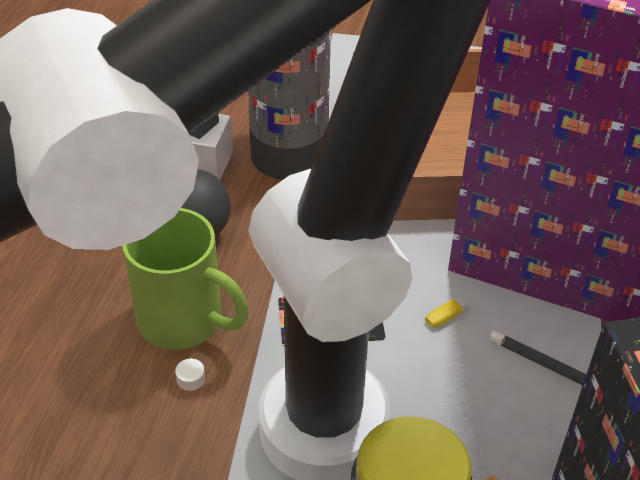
Question: what depth is the plug at (445, 312) at
(Unit: centimetres) A rough figure will do.
Answer: 85 centimetres.

Question: Who is nearer to the camera, the surface at (508, 199) or the surface at (162, 201)?
Answer: The surface at (162, 201).

Question: From the mug at (181, 293), how far is the cap at (190, 374), in centimetres? A rough figure will do.
Answer: 7 centimetres.

Question: How far from the camera would you say the pen at (537, 357) is, in centimetres? A rough figure will do.
Answer: 82 centimetres.

